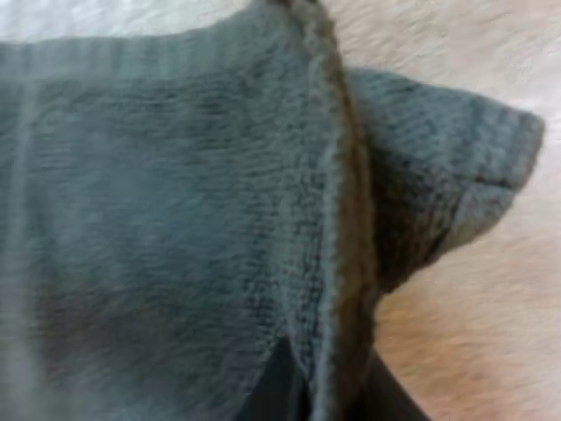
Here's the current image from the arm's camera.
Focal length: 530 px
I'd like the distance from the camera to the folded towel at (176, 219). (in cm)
15.9 cm
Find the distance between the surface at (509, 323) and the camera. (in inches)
8.7 in
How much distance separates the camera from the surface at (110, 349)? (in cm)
16.5 cm
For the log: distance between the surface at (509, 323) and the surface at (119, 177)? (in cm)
16.3 cm
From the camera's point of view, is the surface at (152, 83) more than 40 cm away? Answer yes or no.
no
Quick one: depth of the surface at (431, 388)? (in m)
0.218 m
